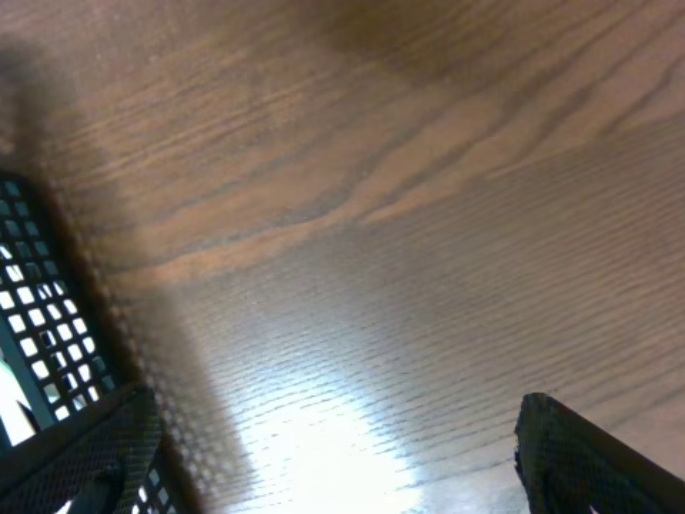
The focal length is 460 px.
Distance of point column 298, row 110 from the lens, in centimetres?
I'd estimate 26.7 cm.
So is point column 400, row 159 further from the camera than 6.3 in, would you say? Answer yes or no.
yes
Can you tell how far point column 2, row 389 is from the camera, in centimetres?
It's roughly 27.5 cm from the lens.
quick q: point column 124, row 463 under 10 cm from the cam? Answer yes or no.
yes
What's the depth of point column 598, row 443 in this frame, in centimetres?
Somewhere near 7.1 cm.
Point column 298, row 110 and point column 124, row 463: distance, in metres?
My estimate is 0.221 m.
